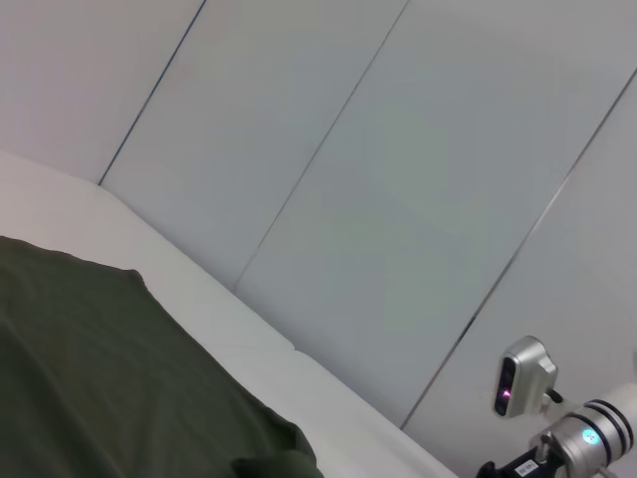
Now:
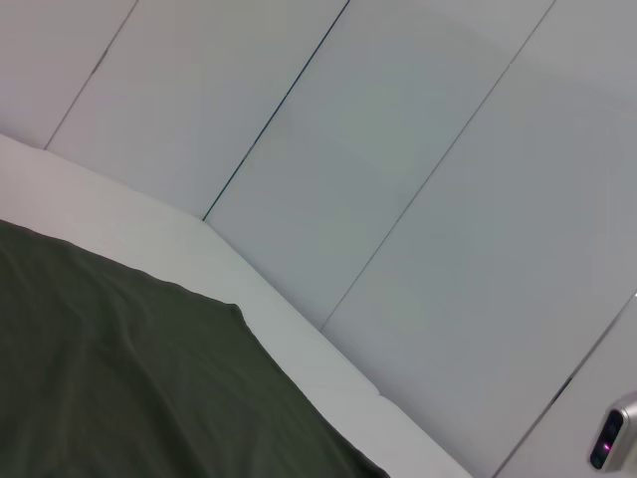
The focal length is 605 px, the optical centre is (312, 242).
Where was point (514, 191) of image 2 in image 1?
[415, 137]
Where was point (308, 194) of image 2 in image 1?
[210, 150]
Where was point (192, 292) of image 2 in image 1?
[84, 259]
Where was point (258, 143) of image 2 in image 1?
[153, 98]
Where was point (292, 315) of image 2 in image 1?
[200, 276]
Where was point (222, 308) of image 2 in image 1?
[119, 274]
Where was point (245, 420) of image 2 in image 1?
[144, 389]
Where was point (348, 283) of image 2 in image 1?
[258, 240]
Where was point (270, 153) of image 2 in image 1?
[166, 109]
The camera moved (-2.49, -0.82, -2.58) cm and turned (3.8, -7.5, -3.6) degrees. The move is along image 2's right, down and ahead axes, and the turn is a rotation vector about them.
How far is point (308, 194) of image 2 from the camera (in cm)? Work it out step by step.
Match in image 1: (210, 150)
Lens distortion: small
With the camera's turn undone = (210, 150) rotated by (-3.8, 7.5, 3.6) degrees = (295, 188)
Disparity in x = 295 - 308 = -13 px
Pixels from centre = 295 - 312 = -17 px
Depth = (focal length * move right - pixels from centre * move ahead) / disparity = (605 * (-2.49) - (-17) * (-2.58)) / (-13) = (-1506.45 - 43.86) / (-13) = -1550.31 / (-13) = 119.3 cm
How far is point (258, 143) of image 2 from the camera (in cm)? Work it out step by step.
Match in image 1: (153, 98)
Lens distortion: small
With the camera's turn undone = (153, 98) rotated by (-3.8, 7.5, 3.6) degrees = (245, 136)
Disparity in x = 245 - 258 = -13 px
Pixels from centre = 245 - 312 = -67 px
Depth = (focal length * move right - pixels from centre * move ahead) / disparity = (605 * (-2.49) - (-67) * (-2.58)) / (-13) = (-1506.45 - 172.86) / (-13) = -1679.31 / (-13) = 129.2 cm
